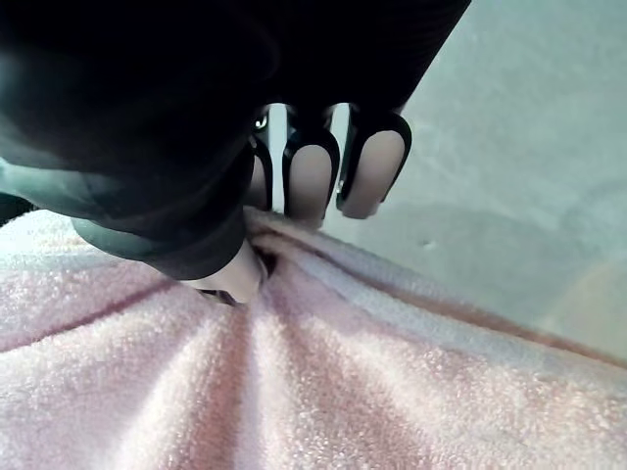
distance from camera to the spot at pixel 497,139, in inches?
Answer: approximately 7.7 in
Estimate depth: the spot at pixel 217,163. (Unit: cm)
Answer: approximately 5.7 cm
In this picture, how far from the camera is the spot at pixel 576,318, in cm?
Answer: approximately 18.4 cm
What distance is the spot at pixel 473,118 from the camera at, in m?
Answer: approximately 0.197 m
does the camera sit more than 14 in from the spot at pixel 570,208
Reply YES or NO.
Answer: NO
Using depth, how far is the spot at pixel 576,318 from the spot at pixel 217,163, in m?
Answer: approximately 0.235 m
